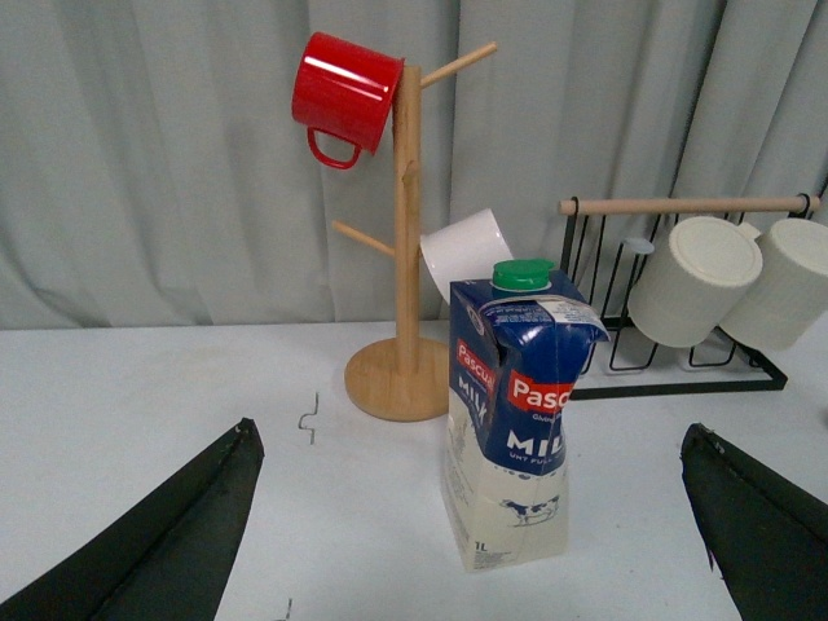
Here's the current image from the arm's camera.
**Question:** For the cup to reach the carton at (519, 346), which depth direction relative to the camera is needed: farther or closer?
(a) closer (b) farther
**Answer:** (a)

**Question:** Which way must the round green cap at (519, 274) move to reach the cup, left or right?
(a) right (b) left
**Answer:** (b)

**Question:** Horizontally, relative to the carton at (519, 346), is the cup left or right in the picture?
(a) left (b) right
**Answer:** (a)

